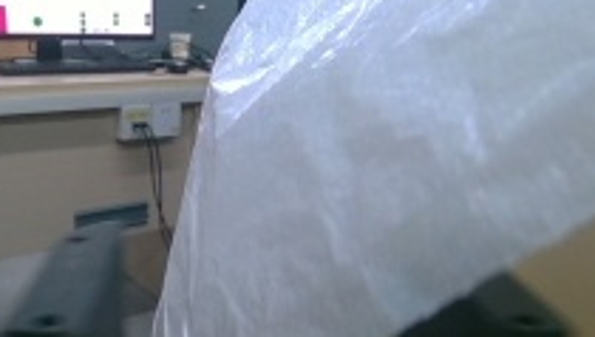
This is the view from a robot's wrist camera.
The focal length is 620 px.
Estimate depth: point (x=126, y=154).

It's roughly 151.0 centimetres from the lens.

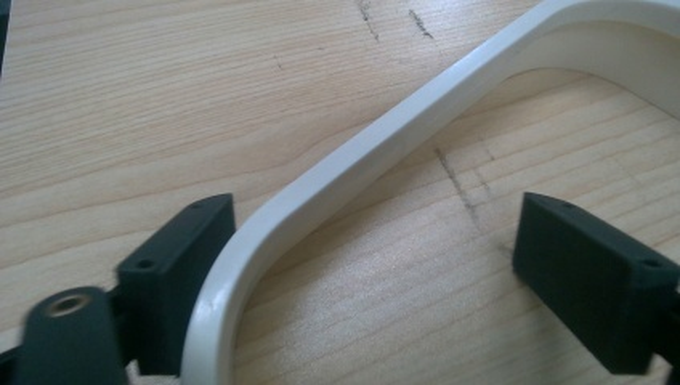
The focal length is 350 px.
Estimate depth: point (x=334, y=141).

It's roughly 12.3 centimetres from the lens.

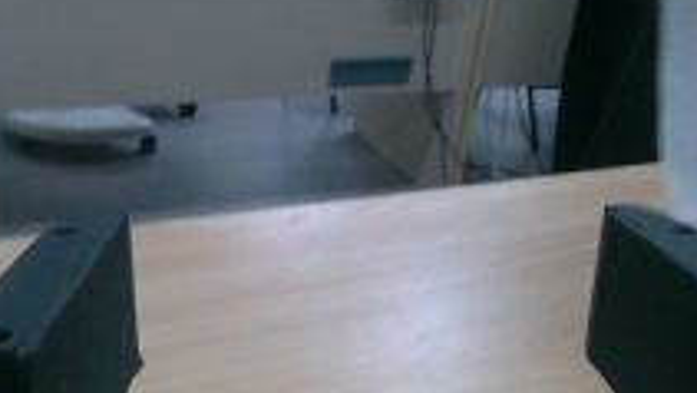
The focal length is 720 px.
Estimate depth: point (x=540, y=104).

It's roughly 239.9 centimetres from the lens.

